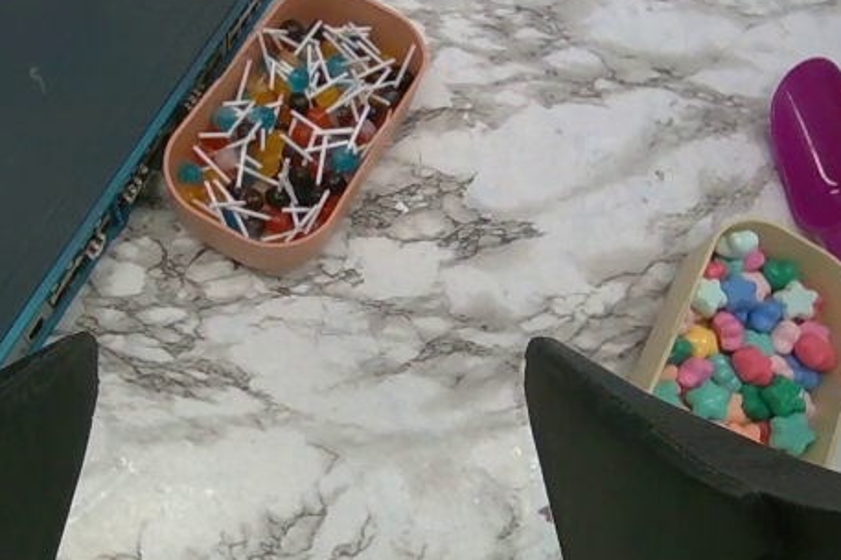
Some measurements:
Prompt: Measure the gap from the fingertips to the tan tray at (334, 4). (Unit: meters)
Response: Approx. 0.371 meters

